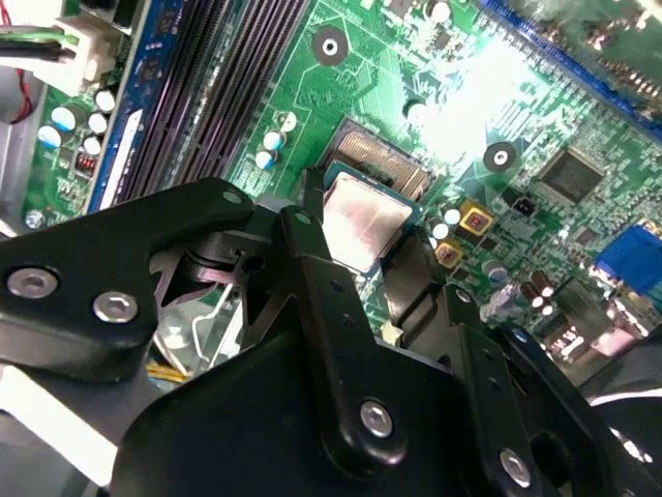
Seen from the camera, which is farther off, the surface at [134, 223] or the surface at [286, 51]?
surface at [286, 51]
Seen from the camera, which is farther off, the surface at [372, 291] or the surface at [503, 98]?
surface at [372, 291]
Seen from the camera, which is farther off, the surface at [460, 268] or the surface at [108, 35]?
surface at [460, 268]
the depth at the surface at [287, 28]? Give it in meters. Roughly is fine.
0.13
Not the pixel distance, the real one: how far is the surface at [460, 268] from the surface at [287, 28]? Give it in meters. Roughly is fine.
0.12
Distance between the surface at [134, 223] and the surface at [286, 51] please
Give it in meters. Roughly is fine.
0.09
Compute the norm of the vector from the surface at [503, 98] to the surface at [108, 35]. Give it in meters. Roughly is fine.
0.13
